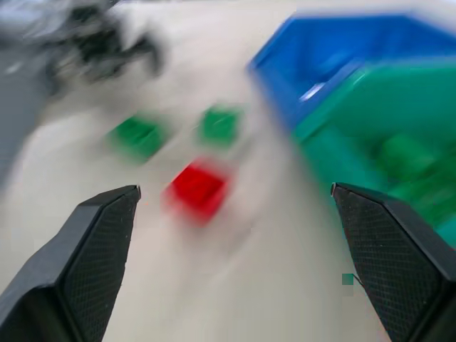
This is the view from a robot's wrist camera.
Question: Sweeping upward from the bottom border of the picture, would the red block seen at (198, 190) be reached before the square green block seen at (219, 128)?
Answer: yes

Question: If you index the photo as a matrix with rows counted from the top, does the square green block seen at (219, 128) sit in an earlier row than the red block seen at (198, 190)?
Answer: yes

